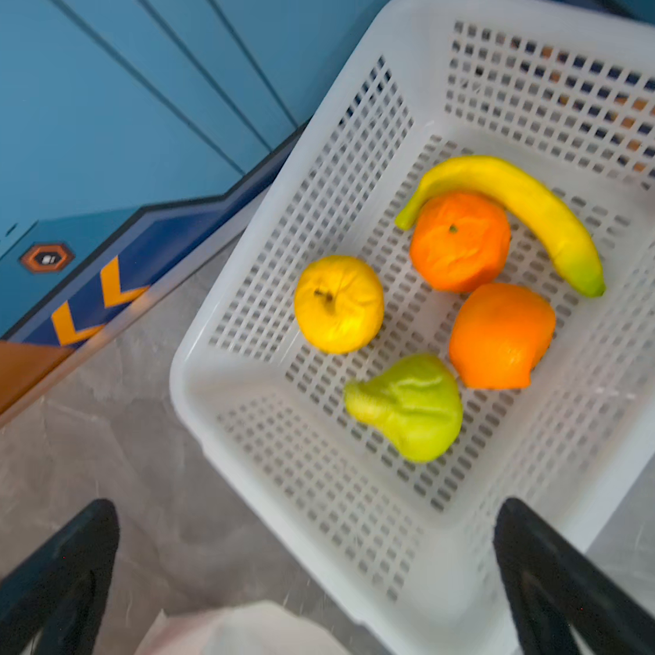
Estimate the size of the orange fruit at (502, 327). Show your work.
True size: about 6.7 cm
Edges: (486, 388), (515, 285)
Size in the image = sqrt((515 - 486)^2 + (388 - 285)^2) = 107 px
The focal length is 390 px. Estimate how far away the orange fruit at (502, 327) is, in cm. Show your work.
Depth = focal length * true size / size in the image = 390 * 6.7 / 107 = 24.4 cm
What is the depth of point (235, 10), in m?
0.28
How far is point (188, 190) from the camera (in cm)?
40.2
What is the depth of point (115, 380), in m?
0.46
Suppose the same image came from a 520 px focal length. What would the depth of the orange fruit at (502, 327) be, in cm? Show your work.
Depth = focal length * true size / size in the image = 520 * 6.7 / 107 = 32.6 cm
